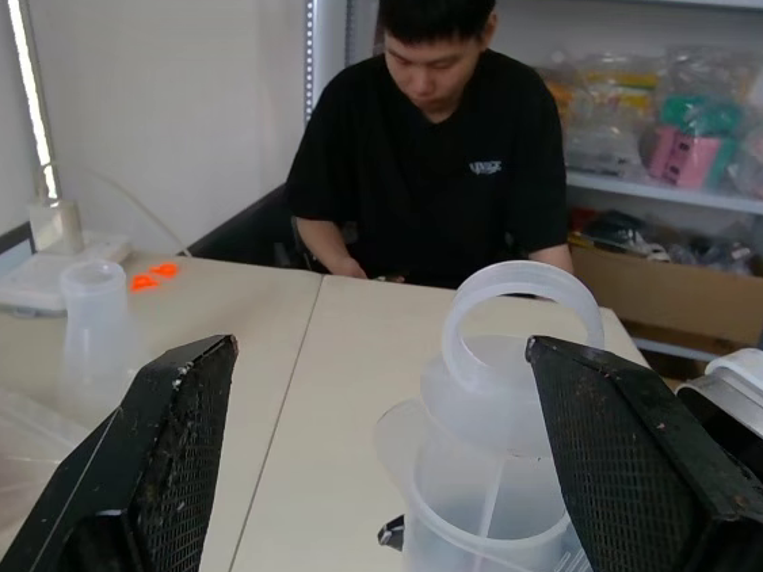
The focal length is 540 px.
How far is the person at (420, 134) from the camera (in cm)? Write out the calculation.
True size ≈ 43.6 cm
Edge pixels: (299, 143), (560, 125)
Size in pixels = √((560 − 299)² + (143 − 125)²) = 262 px
Distance = focal length × true size / size in pixels = 540 × 43.6 / 262 = 89.9 cm
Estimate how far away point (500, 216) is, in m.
0.935
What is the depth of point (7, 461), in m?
0.380
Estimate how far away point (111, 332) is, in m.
0.441
